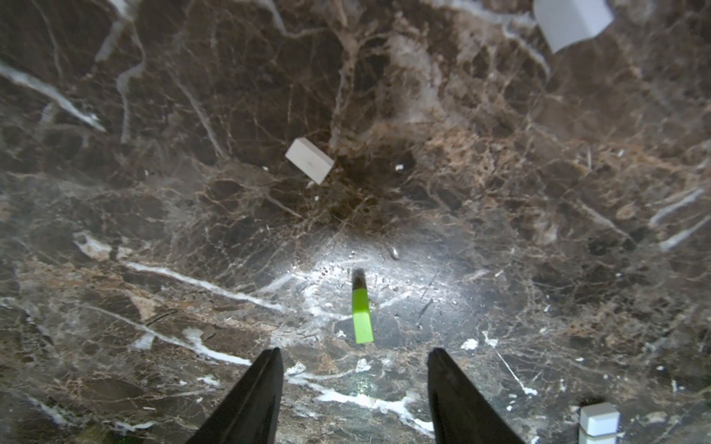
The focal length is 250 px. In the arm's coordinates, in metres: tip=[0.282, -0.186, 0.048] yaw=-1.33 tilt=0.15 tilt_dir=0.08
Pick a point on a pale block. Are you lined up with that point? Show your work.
Pale block: pixel (569, 23)
Going straight down, the gripper lands at: (351, 324)
Offset right in the image: about 0.074 m
Offset up in the image: about 0.110 m
Image right, in the arm's axes = (cos(yaw), sin(yaw)) = (cos(-1.33), sin(-1.33)) = (0.238, -0.971)
Image up, in the arm's axes = (-sin(yaw), cos(yaw)) = (0.971, 0.238)
Move = offset right * image right + offset up * image up = 0.074 * (0.238, -0.971) + 0.110 * (0.971, 0.238) = (0.124, -0.046) m
Goal = tip + move = (0.282, -0.186) + (0.124, -0.046) = (0.406, -0.232) m
Length of the move = sqrt(0.124^2 + (-0.046)^2) = 0.132 m
Lined up (within 0.02 m)? 0.132 >= 0.02, so no
